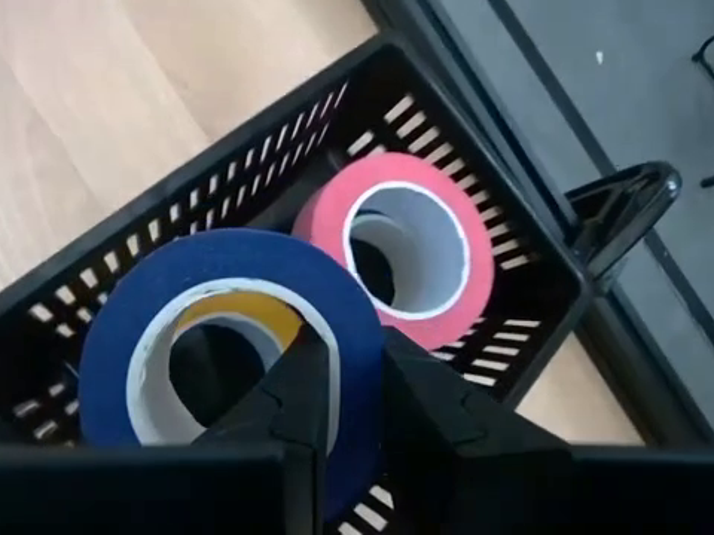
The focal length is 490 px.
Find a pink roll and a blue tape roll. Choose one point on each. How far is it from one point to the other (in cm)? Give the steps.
Pink roll: at (390, 205), depth: about 15.1 cm
Blue tape roll: at (231, 259), depth: about 10.1 cm
Difference across the image: about 4.5 cm
Depth difference = 15.1 - 10.1 = 5.0 cm
Distance = sqrt(difference across the image^2 + depth difference^2) = sqrt(4.5^2 + 5.0^2) = 6.7 cm
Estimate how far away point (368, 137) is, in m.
0.184
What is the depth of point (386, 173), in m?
0.142
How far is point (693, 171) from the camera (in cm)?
158.3
